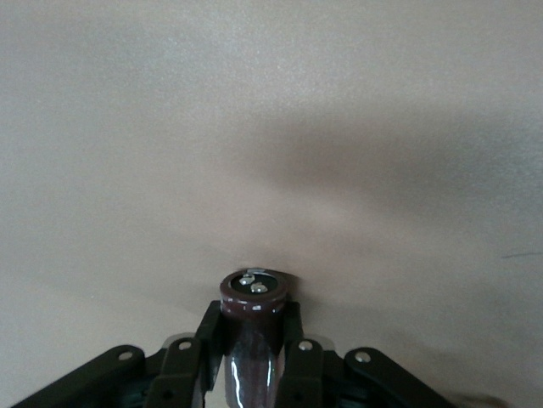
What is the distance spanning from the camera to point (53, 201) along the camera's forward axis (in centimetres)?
17.5

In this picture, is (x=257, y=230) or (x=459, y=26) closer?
(x=459, y=26)

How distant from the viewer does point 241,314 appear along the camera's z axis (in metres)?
0.136

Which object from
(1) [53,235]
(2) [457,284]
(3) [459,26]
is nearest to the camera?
(3) [459,26]

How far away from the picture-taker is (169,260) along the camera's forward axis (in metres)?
0.170

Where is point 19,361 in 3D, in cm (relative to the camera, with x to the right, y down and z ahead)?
(-16.6, 10.1, 21.4)

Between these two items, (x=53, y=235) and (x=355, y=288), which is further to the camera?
(x=53, y=235)

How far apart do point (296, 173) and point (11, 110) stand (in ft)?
0.490

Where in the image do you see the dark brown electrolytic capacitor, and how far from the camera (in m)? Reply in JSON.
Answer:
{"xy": [254, 297], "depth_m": 0.137}

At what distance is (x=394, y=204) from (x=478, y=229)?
1.37 inches

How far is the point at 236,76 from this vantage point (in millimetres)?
139

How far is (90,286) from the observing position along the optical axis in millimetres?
185

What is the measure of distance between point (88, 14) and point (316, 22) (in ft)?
0.334

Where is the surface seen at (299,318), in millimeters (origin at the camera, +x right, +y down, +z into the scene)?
(11, 48, 143)

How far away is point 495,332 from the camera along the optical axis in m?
0.144

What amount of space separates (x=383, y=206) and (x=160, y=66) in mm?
115

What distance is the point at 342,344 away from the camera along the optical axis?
161mm

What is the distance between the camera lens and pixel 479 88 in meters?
0.122
